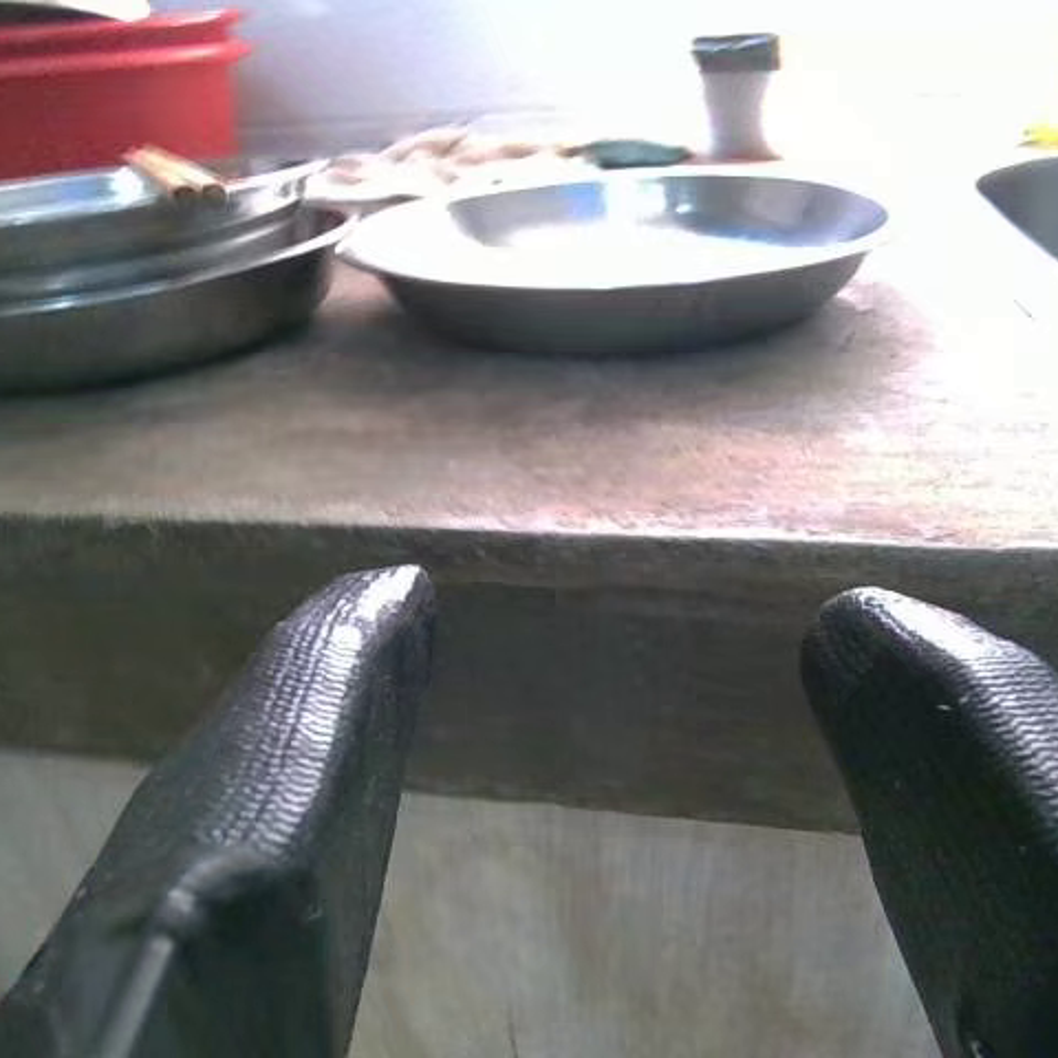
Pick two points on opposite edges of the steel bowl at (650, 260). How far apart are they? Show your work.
True span ~ 14.2 cm
Edges: (391, 289), (881, 235)
Span in the image = sqrt((881 - 391)**2 + (289 - 235)**2) = 493 px
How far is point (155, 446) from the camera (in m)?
0.233
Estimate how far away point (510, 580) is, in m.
0.185
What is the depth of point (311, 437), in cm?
23.0
